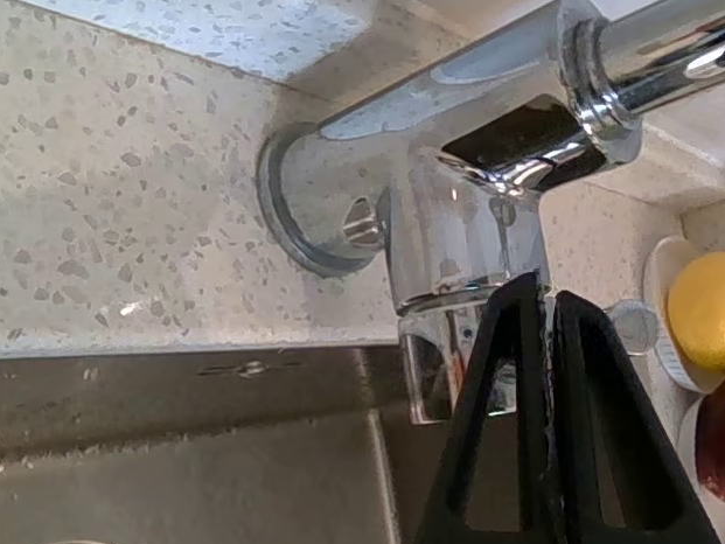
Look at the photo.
In terms of depth, which comes first from the camera: point (318, 54) or point (47, 176)?
A) point (47, 176)
B) point (318, 54)
Answer:
A
Point (394, 253) to point (298, 7), how far?
A) 5.9 cm
B) 8.4 cm
Answer:
B
Report the depth value at point (595, 152).
A) 20.8 cm
B) 13.8 cm
Answer:
A
How far from the camera would you say point (298, 7) is?
A) 25.0 cm
B) 13.8 cm
Answer:
A
How far is point (595, 152) to point (334, 164)?
A) 4.3 cm
B) 8.8 cm
Answer:
B
So how far away from us is point (134, 114) in this picture?
A) 24.3 cm
B) 43.5 cm
Answer:
A
Distance of point (394, 253) from the lens?
A) 23.3 cm
B) 10.8 cm
Answer:
A
Can you tell how far point (334, 164) is from the camera?
A) 13.3 cm
B) 95.2 cm
C) 25.6 cm
D) 49.4 cm
Answer:
C
